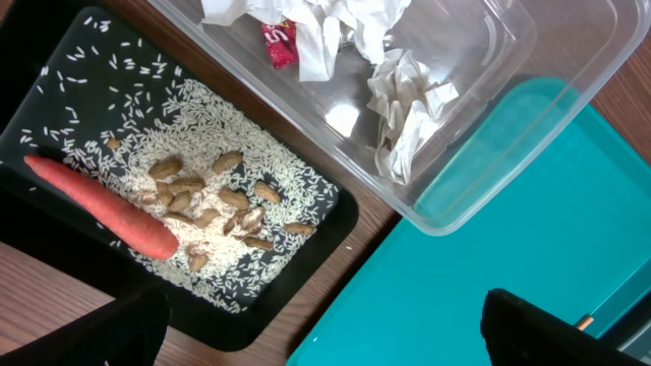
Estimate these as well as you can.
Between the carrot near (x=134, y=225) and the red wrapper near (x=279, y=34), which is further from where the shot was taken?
the carrot

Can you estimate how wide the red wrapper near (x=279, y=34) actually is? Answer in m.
0.020 metres

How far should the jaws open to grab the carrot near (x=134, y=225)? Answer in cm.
2.3 centimetres

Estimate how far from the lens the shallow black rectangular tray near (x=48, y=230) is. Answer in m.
0.271 metres

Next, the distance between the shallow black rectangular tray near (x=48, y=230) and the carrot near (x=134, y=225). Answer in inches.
2.9 inches

